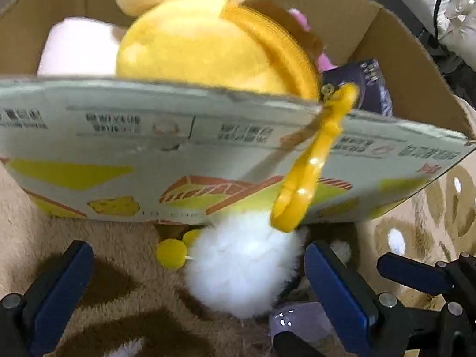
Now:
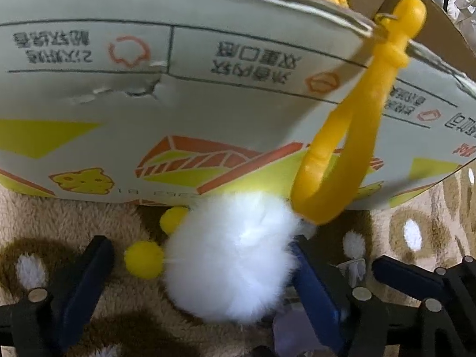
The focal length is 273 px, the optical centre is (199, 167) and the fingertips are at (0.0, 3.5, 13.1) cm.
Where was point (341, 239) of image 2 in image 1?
[329, 247]
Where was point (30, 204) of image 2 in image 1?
[64, 224]
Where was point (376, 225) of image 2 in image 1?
[361, 234]
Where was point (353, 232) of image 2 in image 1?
[339, 241]
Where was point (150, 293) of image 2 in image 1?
[167, 294]
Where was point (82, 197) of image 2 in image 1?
[110, 218]
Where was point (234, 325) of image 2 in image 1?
[237, 321]
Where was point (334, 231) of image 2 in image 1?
[323, 240]
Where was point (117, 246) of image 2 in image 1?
[141, 257]
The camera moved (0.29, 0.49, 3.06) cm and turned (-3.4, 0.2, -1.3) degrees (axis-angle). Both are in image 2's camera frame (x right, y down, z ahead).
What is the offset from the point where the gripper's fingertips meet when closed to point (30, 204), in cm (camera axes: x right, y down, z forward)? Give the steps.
Same point in image 1: (64, 224)
Lens distortion: too large to triangulate
Estimated depth ≈ 11.9 cm
Right of the camera ≈ -8.6 cm
Down from the camera ≈ 1.9 cm
From the fingertips = (right, down, depth) - fingertips = (-8.6, 1.9, 11.9) - (0.0, 3.5, 13.1) = (-8.6, -1.6, -1.2) cm
Would the fingertips close on that exact spot? no
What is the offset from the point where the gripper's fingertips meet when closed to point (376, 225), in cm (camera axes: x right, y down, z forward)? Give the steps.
Same point in image 1: (361, 234)
Lens distortion: too large to triangulate
Estimated depth ≈ 15.5 cm
Right of the camera ≈ 12.1 cm
Down from the camera ≈ 4.0 cm
From the fingertips = (right, down, depth) - fingertips = (12.1, 4.0, 15.5) - (0.0, 3.5, 13.1) = (12.1, 0.5, 2.4) cm
Would the fingertips close on that exact spot? no
